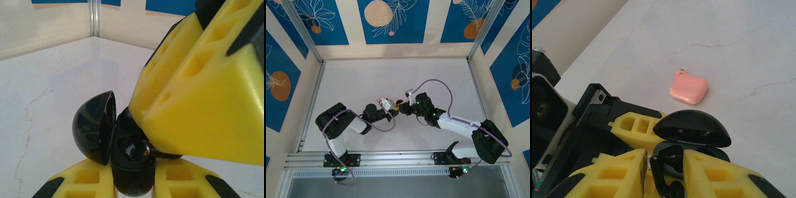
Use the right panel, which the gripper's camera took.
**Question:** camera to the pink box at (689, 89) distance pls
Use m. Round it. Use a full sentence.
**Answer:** The pink box at (689, 89) sits 0.25 meters from the camera.

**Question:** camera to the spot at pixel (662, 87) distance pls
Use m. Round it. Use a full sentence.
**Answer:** The spot at pixel (662, 87) sits 0.31 meters from the camera.

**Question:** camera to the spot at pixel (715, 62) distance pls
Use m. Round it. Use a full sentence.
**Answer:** The spot at pixel (715, 62) sits 0.28 meters from the camera.

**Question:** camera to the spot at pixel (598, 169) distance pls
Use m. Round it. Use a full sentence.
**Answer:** The spot at pixel (598, 169) sits 0.07 meters from the camera.

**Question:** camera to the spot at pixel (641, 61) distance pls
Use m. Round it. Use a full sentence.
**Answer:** The spot at pixel (641, 61) sits 0.38 meters from the camera.

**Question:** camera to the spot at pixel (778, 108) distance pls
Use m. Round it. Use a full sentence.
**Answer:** The spot at pixel (778, 108) sits 0.20 meters from the camera.

